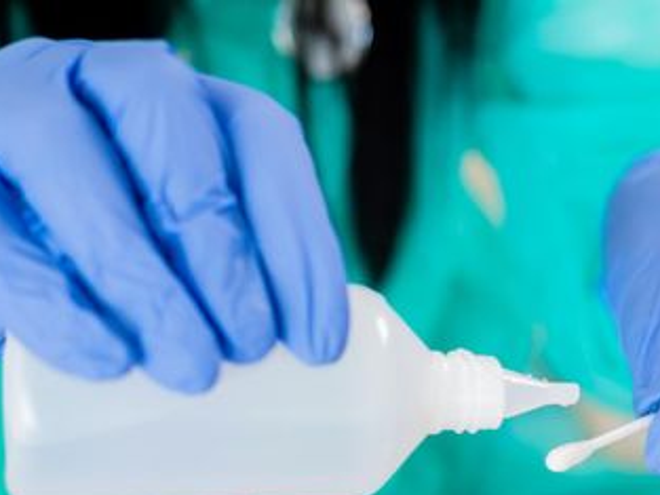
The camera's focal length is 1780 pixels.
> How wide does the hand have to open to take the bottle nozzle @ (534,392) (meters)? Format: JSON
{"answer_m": 0.008}
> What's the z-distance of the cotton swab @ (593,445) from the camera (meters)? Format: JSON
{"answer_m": 0.448}
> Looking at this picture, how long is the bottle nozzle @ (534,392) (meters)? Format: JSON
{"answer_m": 0.018}
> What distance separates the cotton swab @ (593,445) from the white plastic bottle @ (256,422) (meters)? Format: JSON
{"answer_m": 0.086}
